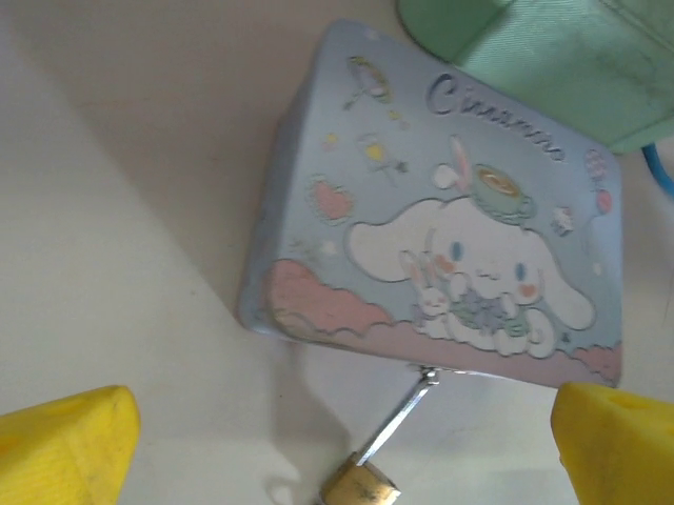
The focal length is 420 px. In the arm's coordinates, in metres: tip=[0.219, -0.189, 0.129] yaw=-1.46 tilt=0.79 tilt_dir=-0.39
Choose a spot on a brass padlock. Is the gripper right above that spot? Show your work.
Brass padlock: pixel (359, 483)
Going straight down, the gripper lands at: (238, 376)
Error right in the image: about 0.057 m
Error up in the image: about -0.051 m
Image right, in the arm's axes = (cos(yaw), sin(yaw)) = (cos(-1.46), sin(-1.46)) = (0.111, -0.994)
Image up, in the arm's axes = (-sin(yaw), cos(yaw)) = (0.994, 0.111)
Move = error right * image right + error up * image up = 0.057 * (0.111, -0.994) + (-0.051) * (0.994, 0.111) = (-0.044, -0.062) m
New position = tip + move = (0.219, -0.189) + (-0.044, -0.062) = (0.175, -0.251) m
Distance to move = sqrt((-0.044)^2 + (-0.062)^2) = 0.076 m
Lined up (within 0.02 m)? 0.076 >= 0.02, so no
